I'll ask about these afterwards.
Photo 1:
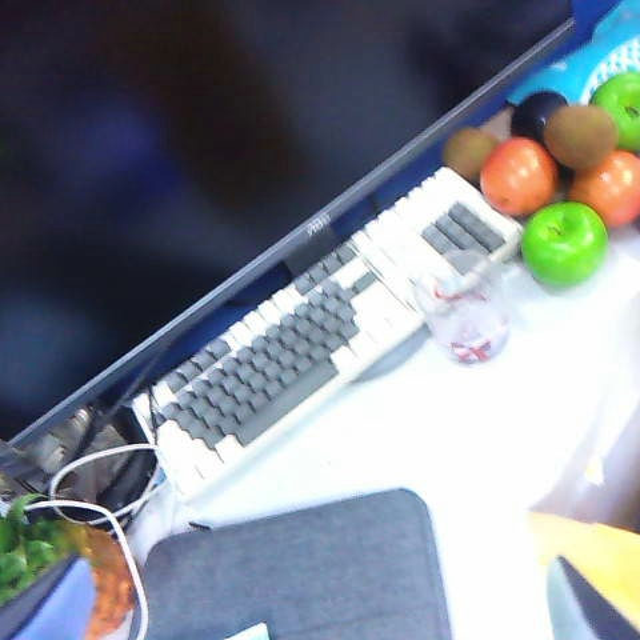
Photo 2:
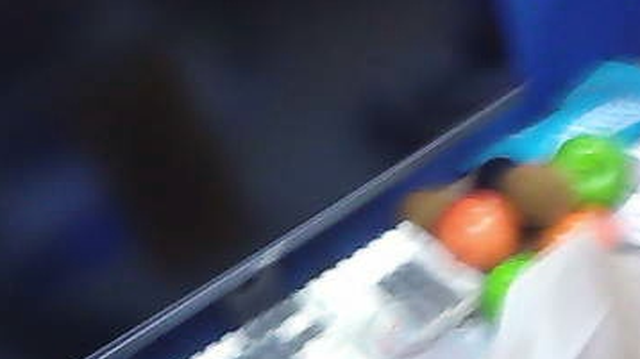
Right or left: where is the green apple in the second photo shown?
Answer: Right.
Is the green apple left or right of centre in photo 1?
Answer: Right.
